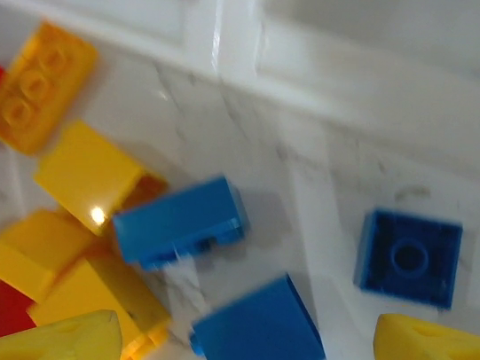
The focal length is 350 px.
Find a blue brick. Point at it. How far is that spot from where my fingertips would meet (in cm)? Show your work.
Where the fingertips would meet: pixel (247, 330), depth ≈ 9.3 cm
Blue brick: pixel (179, 224), depth ≈ 13.2 cm
Ahead = object depth - fingertip depth = 13.2 - 9.3 = 3.9 cm
Right of the fingertips ≈ -2.5 cm
Down from the fingertips ≈ -2.5 cm
Distance = √(ahead² + right² + down²) = √(3.9² + (-2.5)² + (-2.5)²) = 5.3 cm
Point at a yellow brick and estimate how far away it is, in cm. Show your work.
Pixel: (27, 104)
Edge pixels: (3, 141), (71, 34)
Apparent size = √((71 - 3)² + (141 - 34)²) = 127 px
Actual size ≈ 6.3 cm
Depth = focal length × actual size / apparent size = 350 × 6.3 / 127 = 17.4 cm
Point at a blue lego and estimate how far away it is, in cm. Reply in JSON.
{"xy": [260, 340], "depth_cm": 12.2}
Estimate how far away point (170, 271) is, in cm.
16.2
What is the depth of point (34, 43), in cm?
17.6
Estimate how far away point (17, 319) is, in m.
0.158
